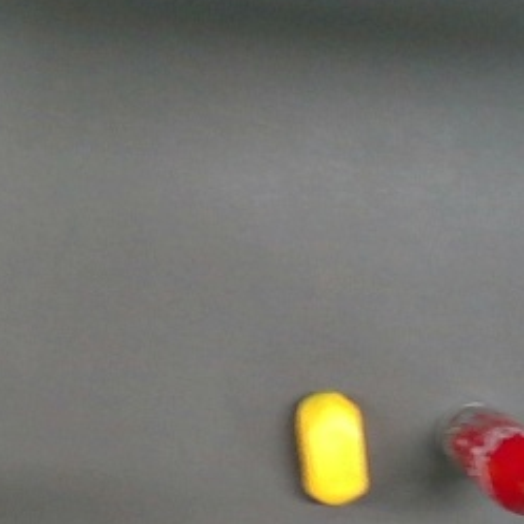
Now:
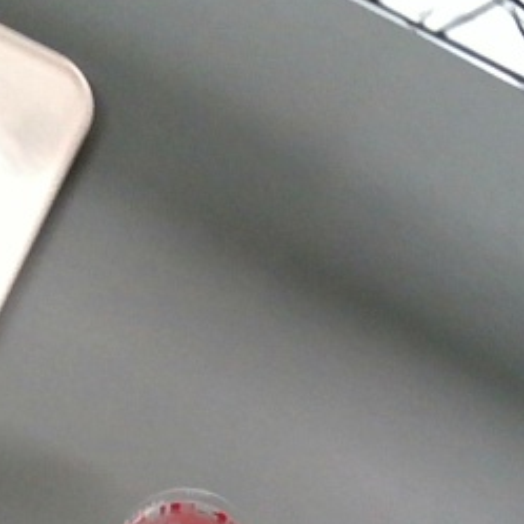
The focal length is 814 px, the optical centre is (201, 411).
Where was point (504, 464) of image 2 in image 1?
[327, 103]
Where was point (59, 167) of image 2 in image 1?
out of view
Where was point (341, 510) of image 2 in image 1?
[194, 217]
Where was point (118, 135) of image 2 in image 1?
out of view
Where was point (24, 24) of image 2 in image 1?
out of view
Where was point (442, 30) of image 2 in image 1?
out of view
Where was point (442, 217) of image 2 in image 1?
out of view
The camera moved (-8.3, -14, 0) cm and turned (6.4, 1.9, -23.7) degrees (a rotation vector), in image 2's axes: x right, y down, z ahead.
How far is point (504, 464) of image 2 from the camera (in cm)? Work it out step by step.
Match in image 1: (327, 103)
Lens distortion: small
With the camera's turn undone = (327, 103) rotated by (-6.4, -1.9, 23.7) degrees = (387, 270)
Shift in y = 270 - 464 = -194 px
Pixels from centre = 270 - 411 = -141 px
Depth = (focal length * move down - pixels from centre * move ahead) / shift = (814 * (-14) - (-141) * 0) / (-194) = (-11396 - 0) / (-194) = -11396 / (-194) = 58.7 cm
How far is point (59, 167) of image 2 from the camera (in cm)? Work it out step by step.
Match in image 1: out of view, so can't triangulate
Depth: about 58.0 cm
